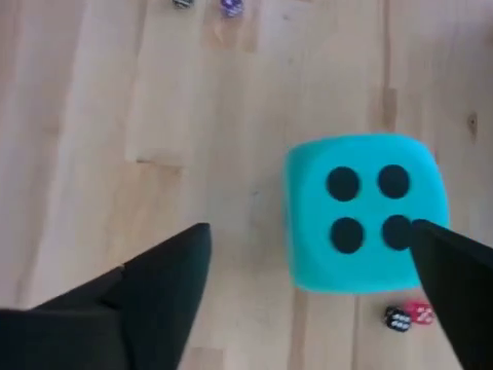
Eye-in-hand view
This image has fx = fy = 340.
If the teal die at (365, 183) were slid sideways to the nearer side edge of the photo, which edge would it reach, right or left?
right
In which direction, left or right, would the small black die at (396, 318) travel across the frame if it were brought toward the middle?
left
